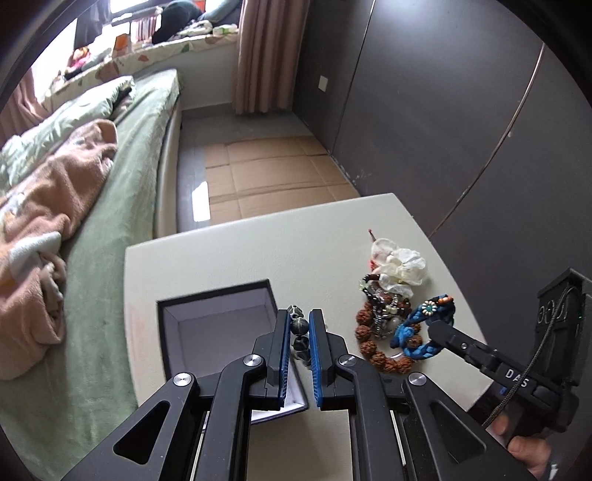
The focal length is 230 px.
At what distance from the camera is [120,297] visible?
0.217 metres

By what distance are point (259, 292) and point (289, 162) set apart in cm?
105.4

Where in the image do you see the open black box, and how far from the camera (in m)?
(218, 333), 0.216 m

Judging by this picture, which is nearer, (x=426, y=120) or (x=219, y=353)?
(x=219, y=353)

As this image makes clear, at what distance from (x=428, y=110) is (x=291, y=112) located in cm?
124.3

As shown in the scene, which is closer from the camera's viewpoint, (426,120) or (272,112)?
(426,120)

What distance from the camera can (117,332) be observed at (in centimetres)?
19.4

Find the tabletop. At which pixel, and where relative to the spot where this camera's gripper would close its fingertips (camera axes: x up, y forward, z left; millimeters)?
[241, 259], offset (33, 139, 68)

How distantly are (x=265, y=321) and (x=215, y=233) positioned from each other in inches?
5.26

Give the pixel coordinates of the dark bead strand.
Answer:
(299,327)

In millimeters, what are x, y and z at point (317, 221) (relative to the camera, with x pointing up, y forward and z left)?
(50, 317, -28)

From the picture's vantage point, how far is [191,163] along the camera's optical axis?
103.9 centimetres

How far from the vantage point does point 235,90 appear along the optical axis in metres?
1.148

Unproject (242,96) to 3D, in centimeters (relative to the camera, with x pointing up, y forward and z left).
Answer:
(105.6, 118.7, 35.8)

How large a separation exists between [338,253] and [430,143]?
603 millimetres

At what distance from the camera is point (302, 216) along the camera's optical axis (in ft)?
1.045

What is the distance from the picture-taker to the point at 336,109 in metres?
1.006

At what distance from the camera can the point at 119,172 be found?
33.6 cm

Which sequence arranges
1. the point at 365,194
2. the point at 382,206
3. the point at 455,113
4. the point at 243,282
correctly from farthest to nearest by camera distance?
the point at 365,194, the point at 455,113, the point at 382,206, the point at 243,282

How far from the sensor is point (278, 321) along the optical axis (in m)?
0.109
